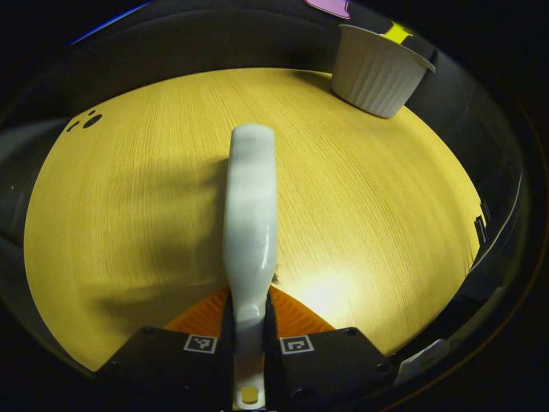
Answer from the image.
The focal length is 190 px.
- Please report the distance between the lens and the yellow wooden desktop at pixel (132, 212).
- Approximately 5.7 in.
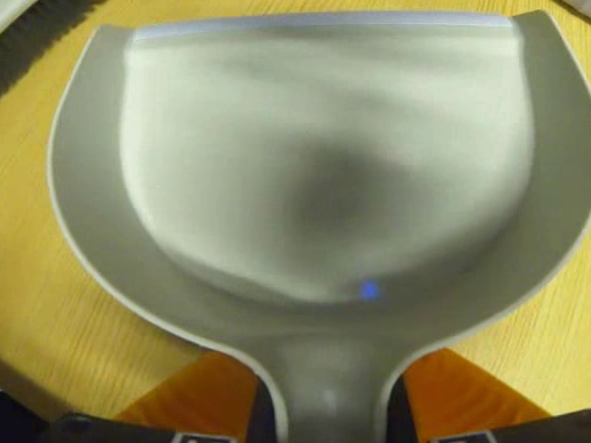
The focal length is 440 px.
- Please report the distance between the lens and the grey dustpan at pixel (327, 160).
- Approximately 7.0 in.
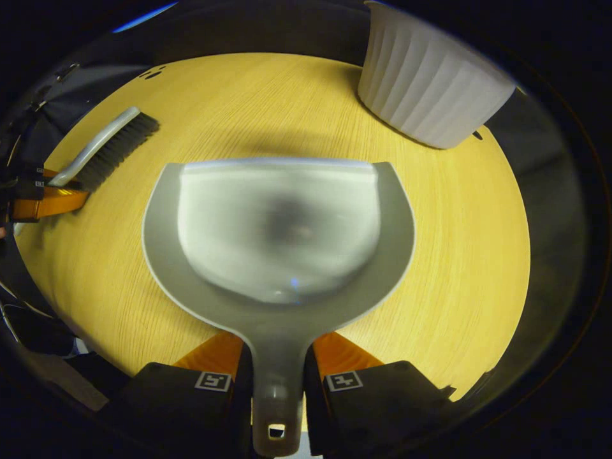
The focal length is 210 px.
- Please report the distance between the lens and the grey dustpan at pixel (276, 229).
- Approximately 6.8 in.
